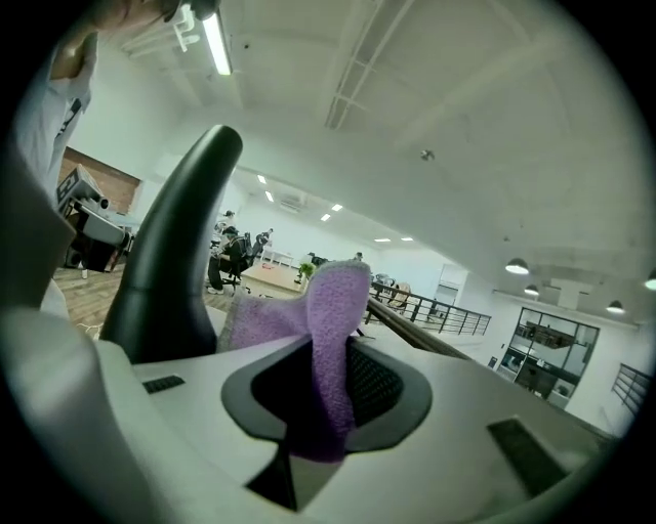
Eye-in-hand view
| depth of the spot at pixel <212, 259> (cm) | 221 |
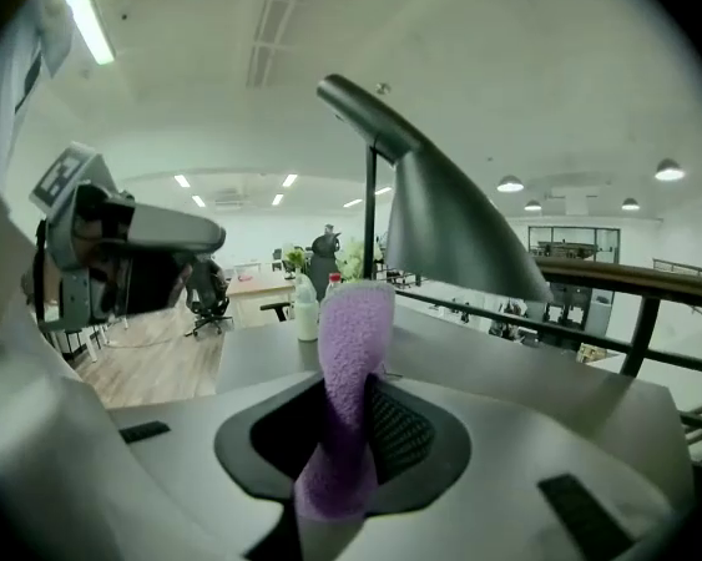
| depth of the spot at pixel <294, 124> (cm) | 210 |
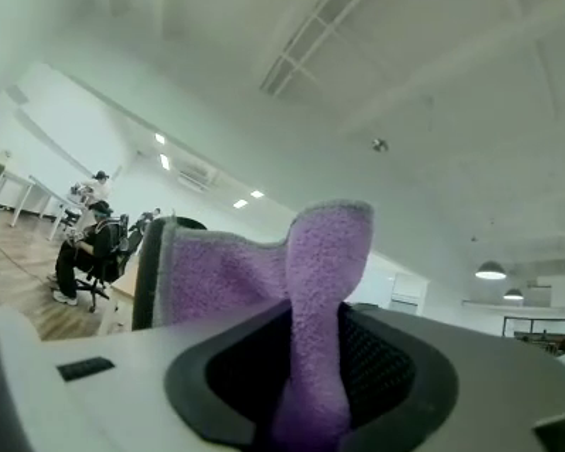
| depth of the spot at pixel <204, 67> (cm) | 231 |
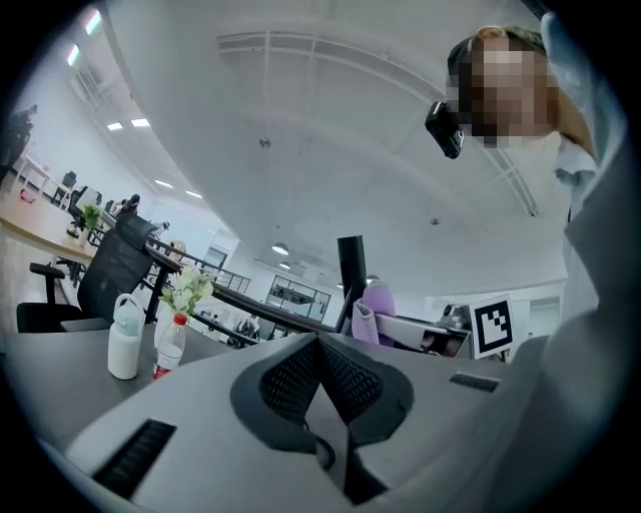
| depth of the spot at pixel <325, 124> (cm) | 195 |
